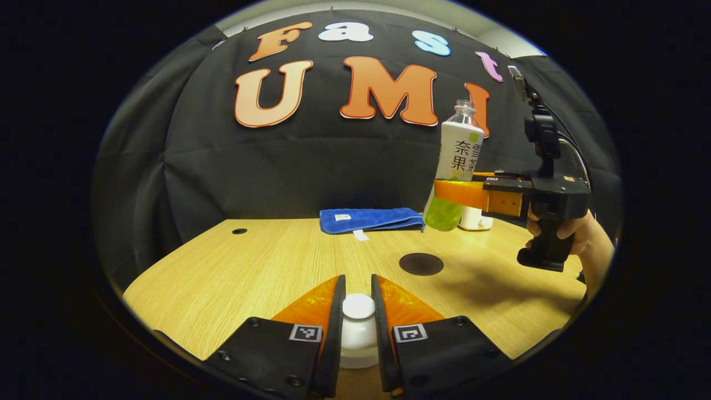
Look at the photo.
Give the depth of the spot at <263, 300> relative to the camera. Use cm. 20.9 centimetres
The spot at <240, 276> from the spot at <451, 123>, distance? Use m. 0.453 metres
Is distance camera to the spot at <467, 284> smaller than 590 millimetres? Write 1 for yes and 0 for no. 1
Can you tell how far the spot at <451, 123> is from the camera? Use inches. 7.5 inches
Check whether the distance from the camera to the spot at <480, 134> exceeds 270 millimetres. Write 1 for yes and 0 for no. 0
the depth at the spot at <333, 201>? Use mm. 618 millimetres
